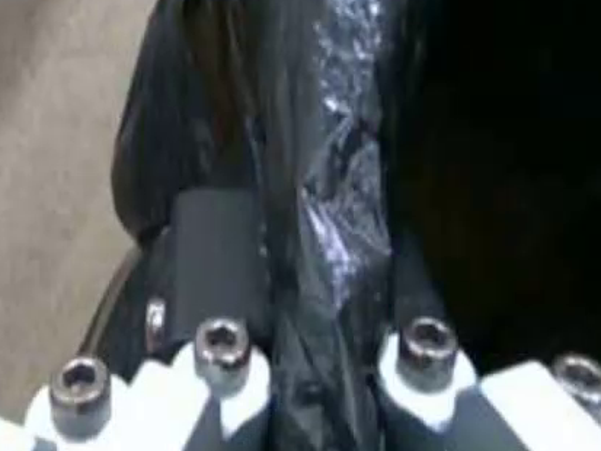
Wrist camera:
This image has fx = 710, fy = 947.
Can you see whether the spot at pixel (290, 200) or the spot at pixel (24, 69) is farther from the camera? Answer: The spot at pixel (24, 69) is farther.
Tell me how far into the scene the spot at pixel (44, 72) sits, measured from the camera. Answer: 611 mm.
From where this photo was taken, how far away is the spot at pixel (310, 265)? Answer: 95 mm from the camera.
